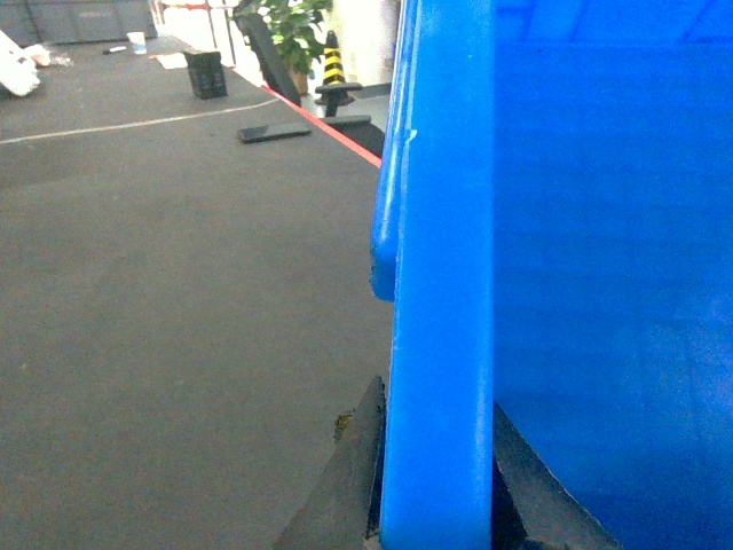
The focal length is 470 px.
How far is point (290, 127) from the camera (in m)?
1.146
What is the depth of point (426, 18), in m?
0.093
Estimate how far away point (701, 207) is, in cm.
24.3
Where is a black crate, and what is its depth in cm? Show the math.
Location: (206, 75)
Edges: (189, 76), (223, 70)
Apparent size = √((223 - 189)² + (76 - 70)²) = 35 px
Real size ≈ 10.7 cm
Depth = focal length × real size / apparent size = 470 × 10.7 / 35 = 143.7 cm
